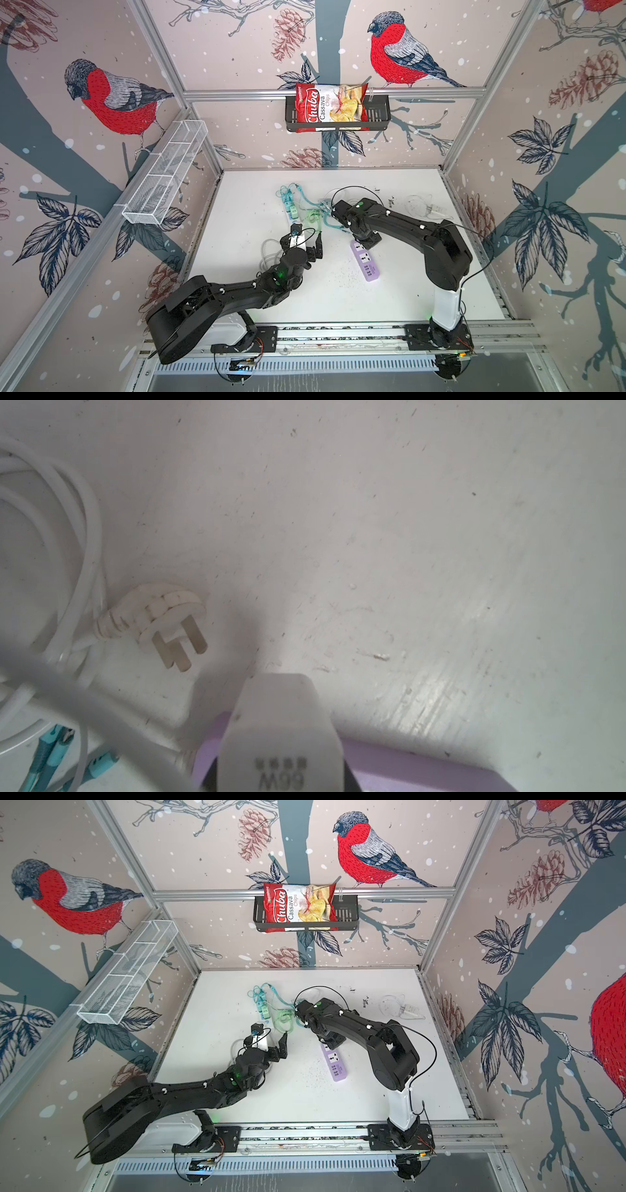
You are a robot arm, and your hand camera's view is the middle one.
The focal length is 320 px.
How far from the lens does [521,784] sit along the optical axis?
0.589 ft

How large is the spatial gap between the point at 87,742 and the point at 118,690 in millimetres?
32

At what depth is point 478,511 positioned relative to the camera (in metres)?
0.178

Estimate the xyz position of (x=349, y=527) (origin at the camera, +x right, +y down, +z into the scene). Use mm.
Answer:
(19, -34, 172)

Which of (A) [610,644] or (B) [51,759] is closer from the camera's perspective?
(B) [51,759]

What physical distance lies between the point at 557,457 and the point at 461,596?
3.37 inches

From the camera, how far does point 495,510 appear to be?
0.178m

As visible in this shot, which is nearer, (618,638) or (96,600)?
(96,600)

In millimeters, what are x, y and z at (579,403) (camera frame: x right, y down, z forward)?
(140, -96, 182)

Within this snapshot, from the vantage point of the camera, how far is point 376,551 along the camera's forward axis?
0.569 feet

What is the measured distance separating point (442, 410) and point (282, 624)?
5.42 inches

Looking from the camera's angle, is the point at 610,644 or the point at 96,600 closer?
the point at 96,600

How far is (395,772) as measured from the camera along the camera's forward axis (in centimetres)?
15.1

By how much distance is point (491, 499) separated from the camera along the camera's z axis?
0.178 m

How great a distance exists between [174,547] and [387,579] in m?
0.116

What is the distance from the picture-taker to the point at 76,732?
6.34 inches

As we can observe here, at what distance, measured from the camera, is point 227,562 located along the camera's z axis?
167 mm

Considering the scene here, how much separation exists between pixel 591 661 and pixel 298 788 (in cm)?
18.4

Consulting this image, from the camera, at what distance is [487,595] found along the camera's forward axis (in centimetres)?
17.8

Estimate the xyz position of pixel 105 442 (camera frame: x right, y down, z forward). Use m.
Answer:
(-0.116, -0.080, 0.163)

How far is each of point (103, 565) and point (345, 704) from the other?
0.149 m
